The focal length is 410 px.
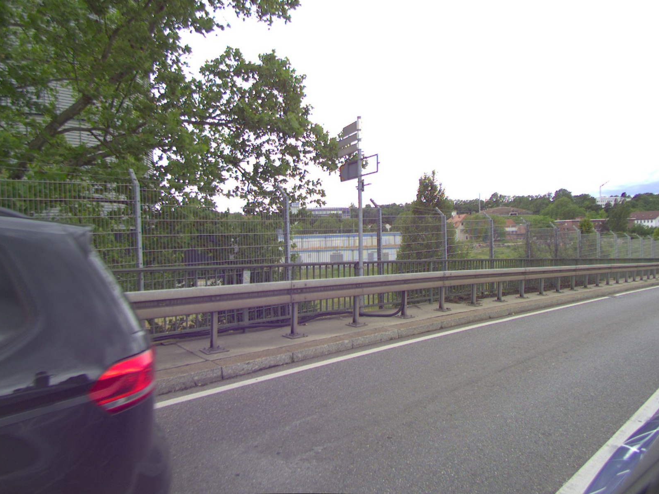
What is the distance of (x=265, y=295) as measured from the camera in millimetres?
5476

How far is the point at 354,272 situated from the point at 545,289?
8019 mm

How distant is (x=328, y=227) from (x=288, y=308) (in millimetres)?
2088

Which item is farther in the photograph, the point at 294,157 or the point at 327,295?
the point at 294,157

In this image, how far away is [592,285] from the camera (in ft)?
49.3

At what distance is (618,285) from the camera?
15719 millimetres

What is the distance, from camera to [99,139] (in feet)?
26.4

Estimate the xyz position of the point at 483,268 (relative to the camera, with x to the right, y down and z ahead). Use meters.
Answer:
(4.16, 0.56, 11.34)

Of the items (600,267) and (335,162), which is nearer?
(335,162)

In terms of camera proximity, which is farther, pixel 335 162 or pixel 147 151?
pixel 335 162

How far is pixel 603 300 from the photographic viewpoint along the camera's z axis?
12.3m

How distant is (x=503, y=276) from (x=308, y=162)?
6.17 m

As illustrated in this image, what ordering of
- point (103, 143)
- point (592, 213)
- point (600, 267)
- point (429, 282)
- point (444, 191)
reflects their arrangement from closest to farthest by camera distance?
1. point (429, 282)
2. point (103, 143)
3. point (444, 191)
4. point (600, 267)
5. point (592, 213)

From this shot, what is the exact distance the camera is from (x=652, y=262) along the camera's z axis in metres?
20.6

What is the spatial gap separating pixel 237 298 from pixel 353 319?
24.9 m

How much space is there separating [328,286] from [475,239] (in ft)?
21.3

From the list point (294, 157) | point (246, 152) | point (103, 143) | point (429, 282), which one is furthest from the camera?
point (294, 157)

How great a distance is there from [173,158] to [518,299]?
28.9 ft

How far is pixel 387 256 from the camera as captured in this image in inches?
353

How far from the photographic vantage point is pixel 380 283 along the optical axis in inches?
286

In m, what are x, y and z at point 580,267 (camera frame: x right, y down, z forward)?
(8.44, 0.65, 14.31)

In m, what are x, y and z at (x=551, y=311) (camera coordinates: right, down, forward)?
(5.14, 1.43, 9.84)

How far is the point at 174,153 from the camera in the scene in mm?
7856
